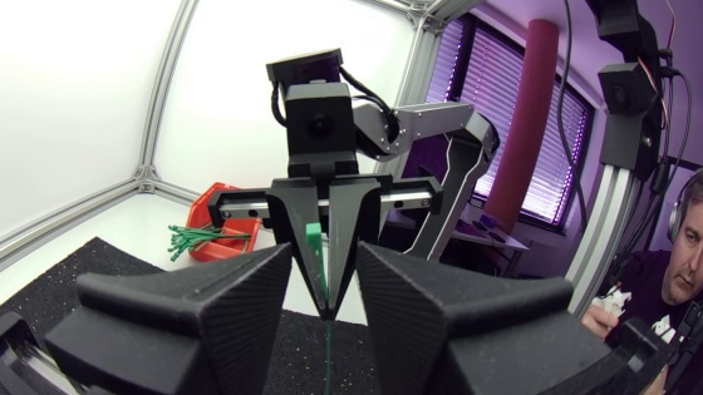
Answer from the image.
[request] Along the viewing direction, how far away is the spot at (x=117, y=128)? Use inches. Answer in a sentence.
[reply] The distance from the camera to the spot at (x=117, y=128) is 21.3 inches.
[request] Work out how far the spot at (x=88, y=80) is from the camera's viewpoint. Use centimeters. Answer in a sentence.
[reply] Along the camera's viewing axis, the spot at (x=88, y=80) is 36.7 centimeters out.
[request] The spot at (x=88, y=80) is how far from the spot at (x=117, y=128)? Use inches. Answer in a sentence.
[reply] The segment joining the spot at (x=117, y=128) and the spot at (x=88, y=80) has a length of 7.6 inches.
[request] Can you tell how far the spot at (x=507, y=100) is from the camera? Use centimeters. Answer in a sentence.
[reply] In camera coordinates, the spot at (x=507, y=100) has a depth of 244.0 centimeters.
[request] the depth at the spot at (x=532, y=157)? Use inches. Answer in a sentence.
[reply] From the lens, the spot at (x=532, y=157) is about 77.3 inches away.
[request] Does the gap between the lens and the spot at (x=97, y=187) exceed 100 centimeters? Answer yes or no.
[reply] No.
